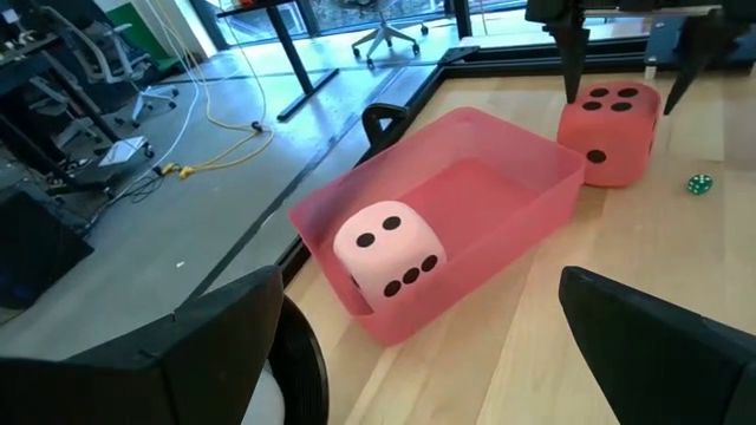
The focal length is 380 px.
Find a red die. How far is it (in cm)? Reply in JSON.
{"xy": [607, 124], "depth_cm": 35.3}
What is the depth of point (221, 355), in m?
0.075
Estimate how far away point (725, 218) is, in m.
0.339
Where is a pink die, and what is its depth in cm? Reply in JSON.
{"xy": [390, 252], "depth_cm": 31.8}
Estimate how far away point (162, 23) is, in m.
3.754
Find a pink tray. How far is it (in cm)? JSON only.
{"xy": [489, 181], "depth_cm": 46.3}
